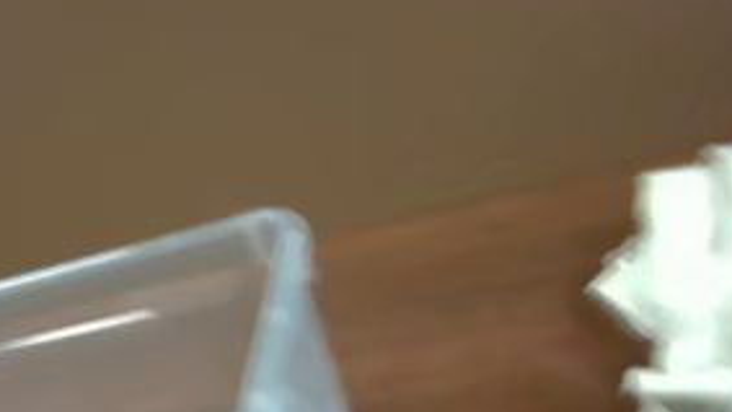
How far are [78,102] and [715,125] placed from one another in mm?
422

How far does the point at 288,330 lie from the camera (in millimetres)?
345

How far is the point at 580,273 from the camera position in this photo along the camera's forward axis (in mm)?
517

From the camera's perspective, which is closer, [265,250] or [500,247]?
[265,250]

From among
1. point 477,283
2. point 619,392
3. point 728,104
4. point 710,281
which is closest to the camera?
point 710,281

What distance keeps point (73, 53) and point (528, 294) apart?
0.34 meters

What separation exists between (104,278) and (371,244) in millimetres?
225

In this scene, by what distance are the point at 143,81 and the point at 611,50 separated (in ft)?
0.99

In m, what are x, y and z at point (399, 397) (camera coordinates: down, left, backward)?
(0.108, -0.017, -0.477)

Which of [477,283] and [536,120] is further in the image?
[536,120]

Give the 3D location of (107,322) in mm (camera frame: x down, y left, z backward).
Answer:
(65, 146, -453)

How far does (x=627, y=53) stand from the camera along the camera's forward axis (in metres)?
0.56

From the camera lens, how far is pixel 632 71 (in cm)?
56.3

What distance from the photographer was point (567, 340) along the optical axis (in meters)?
0.47

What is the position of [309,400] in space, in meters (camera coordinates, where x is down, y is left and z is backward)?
(0.089, 0.027, -0.380)

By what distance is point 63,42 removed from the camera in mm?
552

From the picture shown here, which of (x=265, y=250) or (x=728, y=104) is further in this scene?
(x=728, y=104)

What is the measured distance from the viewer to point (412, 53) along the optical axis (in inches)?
21.93

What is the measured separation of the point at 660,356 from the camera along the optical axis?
386mm

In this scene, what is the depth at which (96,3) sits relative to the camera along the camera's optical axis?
0.54 m

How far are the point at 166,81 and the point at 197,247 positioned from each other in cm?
18.8

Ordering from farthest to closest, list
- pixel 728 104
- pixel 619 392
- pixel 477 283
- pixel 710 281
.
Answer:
pixel 728 104 → pixel 477 283 → pixel 619 392 → pixel 710 281

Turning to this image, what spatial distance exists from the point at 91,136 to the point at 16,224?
0.11m
